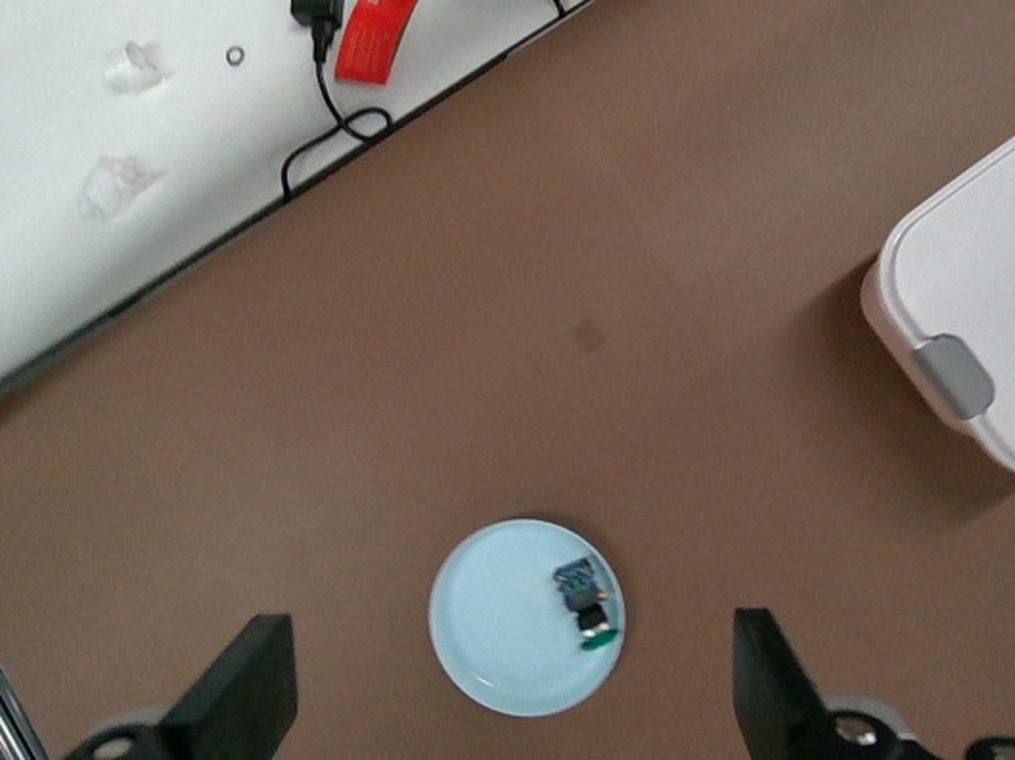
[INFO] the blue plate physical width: 186 millimetres
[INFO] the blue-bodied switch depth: 683 millimetres
